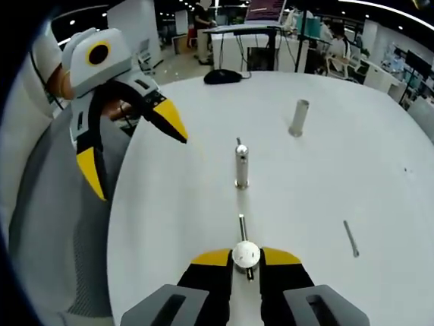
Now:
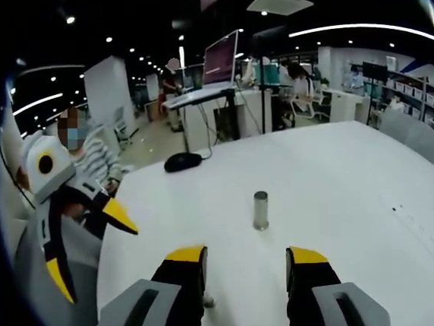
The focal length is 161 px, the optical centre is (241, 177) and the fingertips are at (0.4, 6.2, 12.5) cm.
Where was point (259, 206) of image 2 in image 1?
[300, 111]
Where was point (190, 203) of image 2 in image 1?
[230, 108]
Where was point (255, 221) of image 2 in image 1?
[291, 127]
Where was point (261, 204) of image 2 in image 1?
[302, 109]
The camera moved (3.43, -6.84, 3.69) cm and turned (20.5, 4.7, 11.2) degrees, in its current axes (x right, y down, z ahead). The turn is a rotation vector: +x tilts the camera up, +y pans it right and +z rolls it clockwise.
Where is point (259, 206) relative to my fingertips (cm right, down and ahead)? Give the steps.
In image 1: (300, 111)
Lens distortion: too large to triangulate
Estimated depth ~ 21.6 cm
Right of the camera = (x - centre x) * depth / focal length = (259 - 241) * 21.6 / 161 = 2.4 cm
Down from the camera = (y - centre y) * depth / focal length = (206 - 177) * 21.6 / 161 = 3.9 cm
Offset = (right, down, depth) - fingertips = (2.4, 3.9, 21.6) - (0.4, 6.2, 12.5) = (2.0, -2.3, 9.1) cm
Between the fingers? no
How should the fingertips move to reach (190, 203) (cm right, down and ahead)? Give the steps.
In image 1: (230, 108)
Lens distortion: too large to triangulate
Estimated depth ~ 30.6 cm
Right of the camera ~ -10.3 cm
Down from the camera ~ 5.1 cm
Offset = (right, down, depth) - fingertips = (-10.3, 5.1, 30.6) - (0.4, 6.2, 12.5) = (-10.7, -1.1, 18.1) cm
Between the fingers? no
